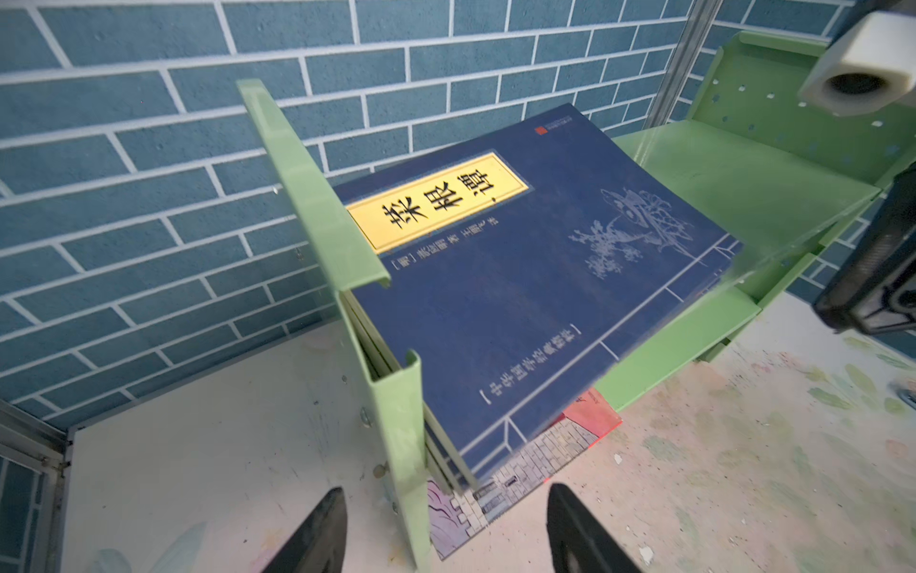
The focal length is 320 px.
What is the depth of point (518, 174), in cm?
18.9
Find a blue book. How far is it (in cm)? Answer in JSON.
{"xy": [545, 255], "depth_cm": 15.8}
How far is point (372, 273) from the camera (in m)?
0.07
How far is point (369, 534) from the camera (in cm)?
35.1
